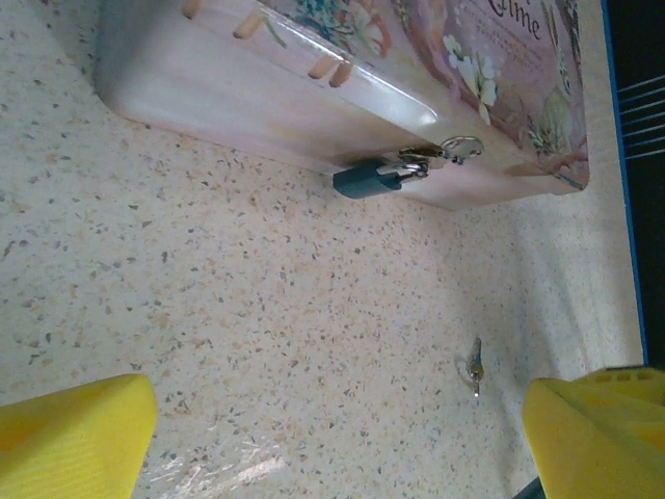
Question: camera to the surface at (x=176, y=258) distance pls
Use centimeters.
Answer: 16.1 centimetres

Question: How far are the surface at (x=120, y=381) and the surface at (x=426, y=279) from each other in centimeters?
Answer: 20.8 centimetres

Question: What's the spatial distance between the surface at (x=176, y=258) and the surface at (x=247, y=395) in centimeters?
Answer: 6.6 centimetres

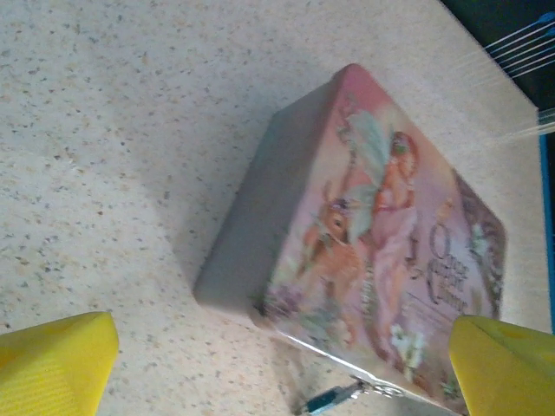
Question: camera to the surface at (x=313, y=364) distance pls
Use centimeters.
Answer: 27.5 centimetres

Question: How far are the surface at (x=473, y=164) and the surface at (x=257, y=55) from each other in centimeters?
Answer: 38.0 centimetres

Question: What's the spatial distance between the surface at (x=466, y=158) and the surface at (x=157, y=88) in centimeters?
Answer: 43.7 centimetres

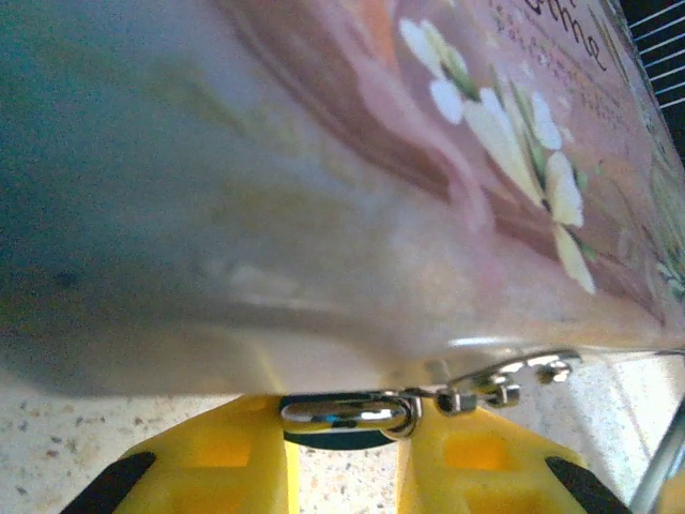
Question: camera to the surface at (x=468, y=425) distance pls
Use centimeters.
Answer: 7.2 centimetres

Question: How far are the surface at (x=181, y=420) and the surface at (x=368, y=495) from each other in centimeters?
Answer: 8.5 centimetres

Question: What's the spatial distance between the surface at (x=460, y=459) and the surface at (x=528, y=439) in centimeters?
Answer: 1.1 centimetres

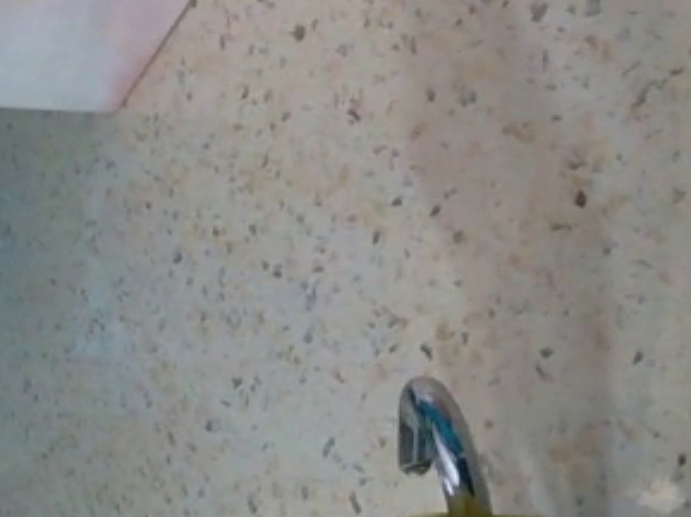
Question: camera to the surface at (x=455, y=262) distance pls
Use centimeters.
Answer: 14.4 centimetres

Question: How far are the surface at (x=159, y=362) and the surface at (x=197, y=515) from each other in centimeters?
Answer: 3.8 centimetres

Question: What's the spatial distance between the surface at (x=197, y=159) and the surface at (x=92, y=396) in centimeters?
Answer: 9.6 centimetres

